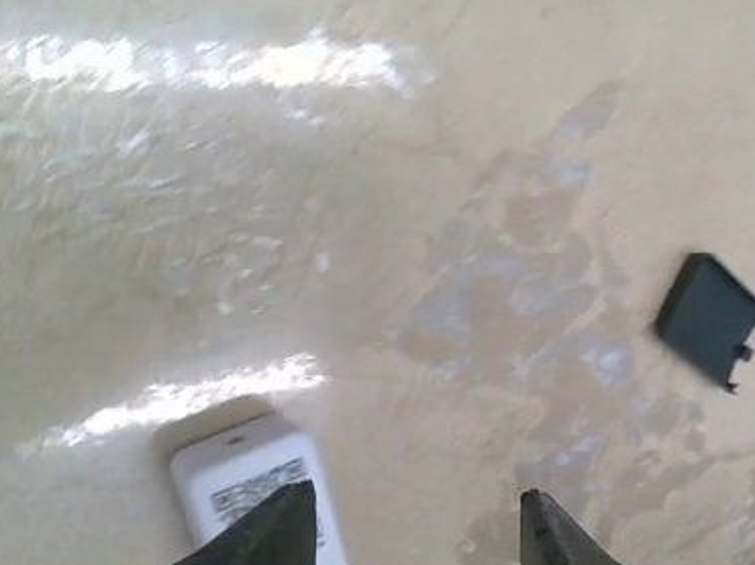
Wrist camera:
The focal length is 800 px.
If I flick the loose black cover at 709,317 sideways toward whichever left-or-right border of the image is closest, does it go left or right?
Right

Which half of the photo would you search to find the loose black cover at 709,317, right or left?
Right

